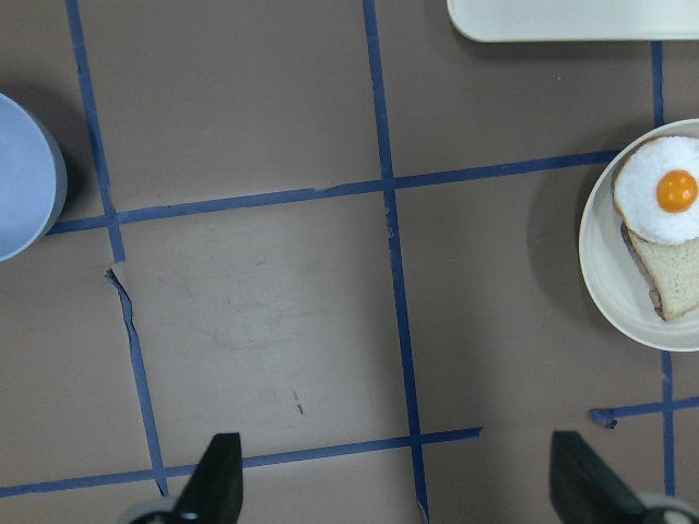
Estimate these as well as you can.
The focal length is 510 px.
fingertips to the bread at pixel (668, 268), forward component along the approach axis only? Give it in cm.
Around 28.4 cm.
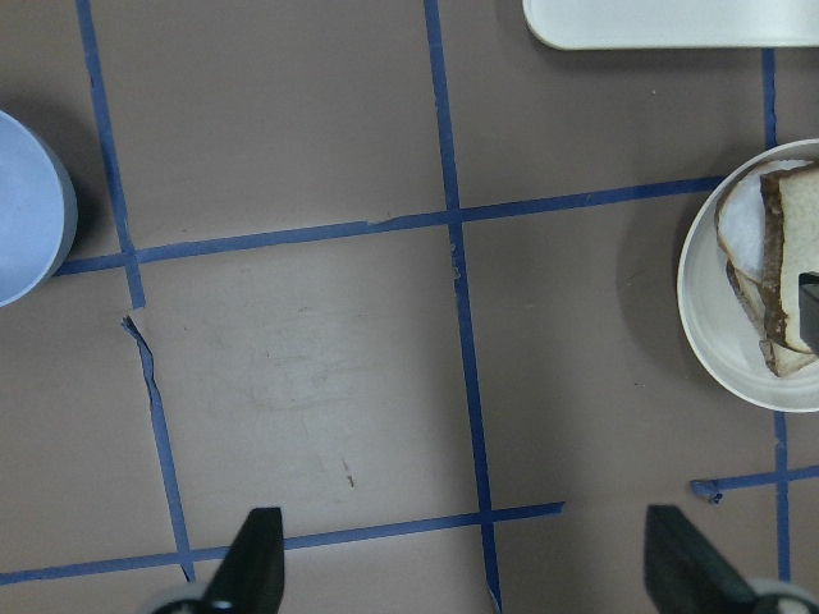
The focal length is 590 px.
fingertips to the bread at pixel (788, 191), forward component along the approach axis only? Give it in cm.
Around 24.6 cm.
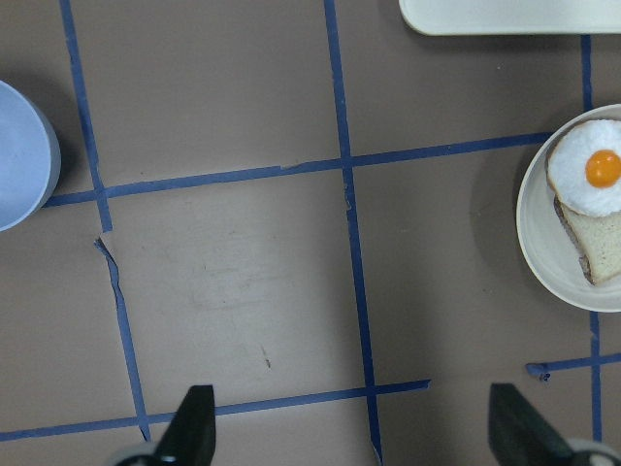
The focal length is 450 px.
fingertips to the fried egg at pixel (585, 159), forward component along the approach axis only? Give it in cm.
Around 27.0 cm.
